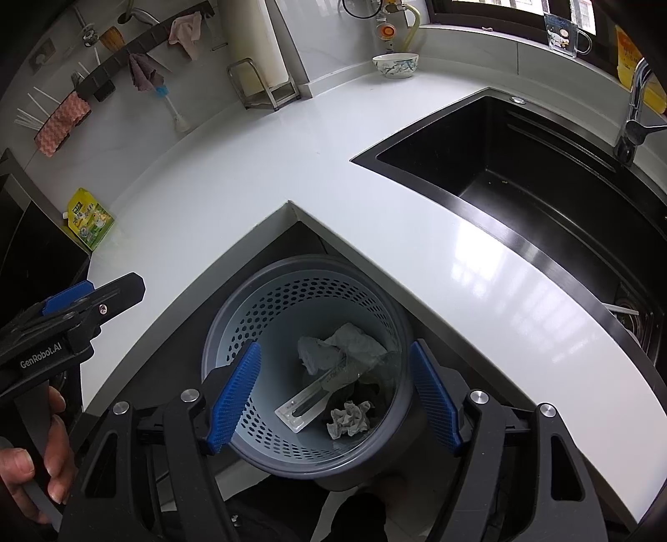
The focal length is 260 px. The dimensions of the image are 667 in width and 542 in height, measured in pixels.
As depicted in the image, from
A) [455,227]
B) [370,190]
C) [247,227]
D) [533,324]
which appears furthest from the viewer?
[247,227]

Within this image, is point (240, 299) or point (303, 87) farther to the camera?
point (303, 87)

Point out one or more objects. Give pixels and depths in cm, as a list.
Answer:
- flat plastic strip (311,400): 41.0 cm

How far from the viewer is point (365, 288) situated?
305 mm

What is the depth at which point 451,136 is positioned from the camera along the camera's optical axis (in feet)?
1.196

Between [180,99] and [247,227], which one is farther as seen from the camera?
[180,99]

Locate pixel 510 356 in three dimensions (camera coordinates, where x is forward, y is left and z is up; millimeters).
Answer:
(148, -127, -52)

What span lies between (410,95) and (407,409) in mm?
541

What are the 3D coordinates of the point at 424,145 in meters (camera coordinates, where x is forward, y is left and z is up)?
(0.340, -0.139, 0.217)

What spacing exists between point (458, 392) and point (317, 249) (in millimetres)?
332

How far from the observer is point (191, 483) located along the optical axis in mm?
41

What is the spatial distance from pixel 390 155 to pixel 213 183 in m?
0.305

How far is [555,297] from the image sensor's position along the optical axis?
0.154 m

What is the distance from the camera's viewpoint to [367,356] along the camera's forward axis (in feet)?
1.501

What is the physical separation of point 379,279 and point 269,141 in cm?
36.6

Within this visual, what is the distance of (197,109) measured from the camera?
55.3cm

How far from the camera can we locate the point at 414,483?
2.211 ft

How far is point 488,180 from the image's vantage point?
489mm
